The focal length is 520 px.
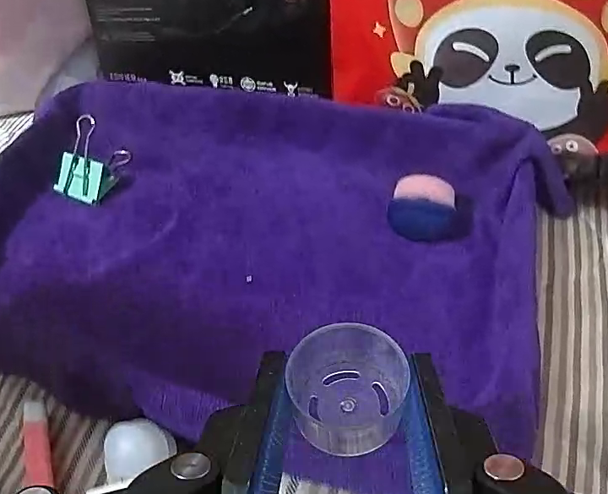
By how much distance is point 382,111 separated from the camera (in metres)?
0.30

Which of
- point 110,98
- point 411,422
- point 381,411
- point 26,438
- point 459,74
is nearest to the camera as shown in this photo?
point 411,422

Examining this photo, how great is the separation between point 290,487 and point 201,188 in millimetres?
188

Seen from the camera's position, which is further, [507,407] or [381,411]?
[507,407]

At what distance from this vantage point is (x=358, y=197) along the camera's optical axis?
298 mm

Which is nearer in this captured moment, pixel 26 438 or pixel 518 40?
pixel 26 438

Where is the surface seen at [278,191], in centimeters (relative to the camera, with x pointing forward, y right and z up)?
(30.7, -1.5, 3.3)

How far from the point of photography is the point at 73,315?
0.25 meters

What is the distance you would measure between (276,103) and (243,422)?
0.849ft

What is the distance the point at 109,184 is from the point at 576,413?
0.30m

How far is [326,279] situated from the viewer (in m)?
0.26

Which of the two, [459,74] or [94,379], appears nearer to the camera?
[94,379]

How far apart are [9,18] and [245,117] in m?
0.22

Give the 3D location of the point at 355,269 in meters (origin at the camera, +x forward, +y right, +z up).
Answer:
(0.262, 0.026, -0.012)

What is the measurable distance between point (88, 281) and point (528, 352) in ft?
0.73

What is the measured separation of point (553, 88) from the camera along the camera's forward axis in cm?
27.4

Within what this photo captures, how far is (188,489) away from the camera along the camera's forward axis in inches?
2.88

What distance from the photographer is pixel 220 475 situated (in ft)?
0.26

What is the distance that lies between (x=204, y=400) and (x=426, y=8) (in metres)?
0.24

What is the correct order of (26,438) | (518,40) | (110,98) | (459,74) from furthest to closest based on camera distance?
(110,98), (459,74), (518,40), (26,438)

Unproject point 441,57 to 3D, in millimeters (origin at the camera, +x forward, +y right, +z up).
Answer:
(284, 80, 112)

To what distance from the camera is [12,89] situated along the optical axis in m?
0.39

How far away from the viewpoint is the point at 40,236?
11.69 inches
